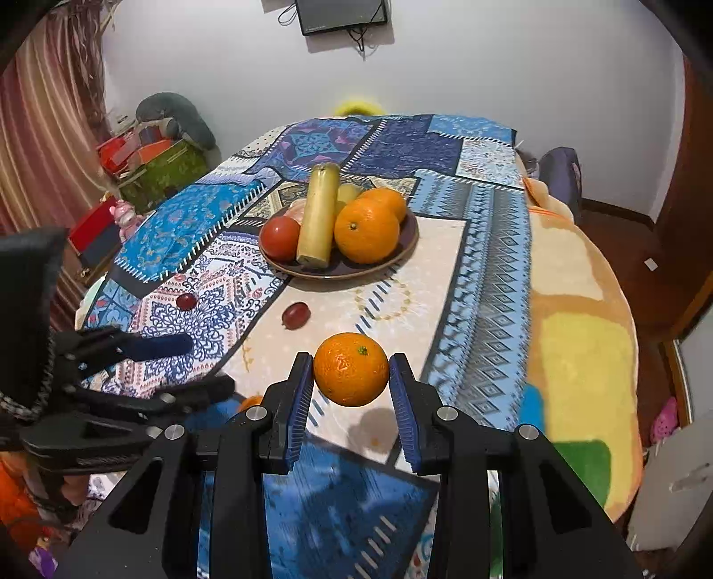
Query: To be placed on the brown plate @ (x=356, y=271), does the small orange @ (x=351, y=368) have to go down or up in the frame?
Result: up
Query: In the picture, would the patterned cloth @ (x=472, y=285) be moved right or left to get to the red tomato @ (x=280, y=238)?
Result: left
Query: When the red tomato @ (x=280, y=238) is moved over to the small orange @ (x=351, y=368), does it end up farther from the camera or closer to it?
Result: closer
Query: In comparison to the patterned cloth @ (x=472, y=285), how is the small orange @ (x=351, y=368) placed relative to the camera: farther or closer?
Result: closer
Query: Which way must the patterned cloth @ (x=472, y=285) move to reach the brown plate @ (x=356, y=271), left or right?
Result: left
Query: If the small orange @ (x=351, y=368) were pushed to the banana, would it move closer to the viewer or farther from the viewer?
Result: farther
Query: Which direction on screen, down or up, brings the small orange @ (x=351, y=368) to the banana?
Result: up
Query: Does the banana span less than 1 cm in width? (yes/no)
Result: no
